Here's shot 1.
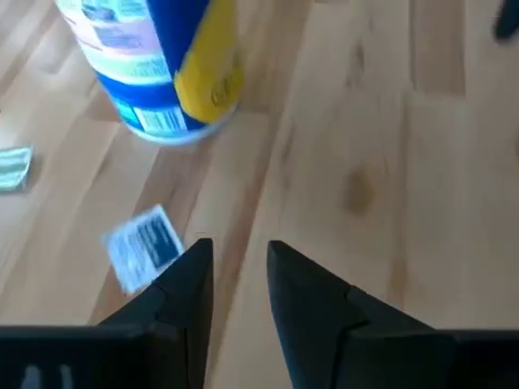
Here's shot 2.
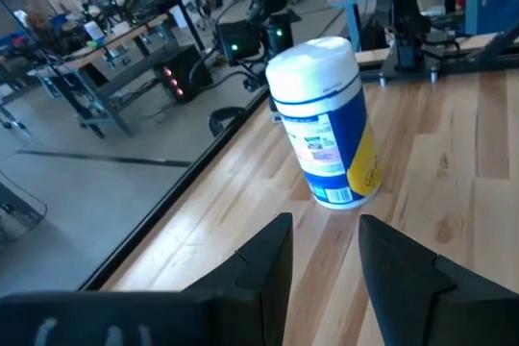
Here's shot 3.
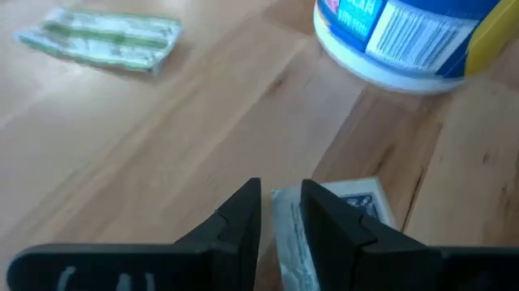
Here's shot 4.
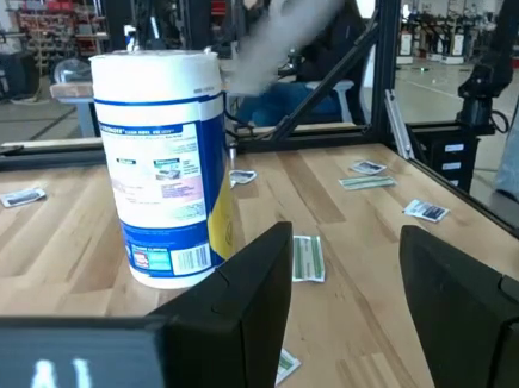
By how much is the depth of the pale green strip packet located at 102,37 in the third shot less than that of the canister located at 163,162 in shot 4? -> 6.6 in
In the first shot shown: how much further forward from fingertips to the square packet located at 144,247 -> 5.1 in
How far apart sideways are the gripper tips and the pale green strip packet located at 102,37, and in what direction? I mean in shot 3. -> 4.3 in to the left
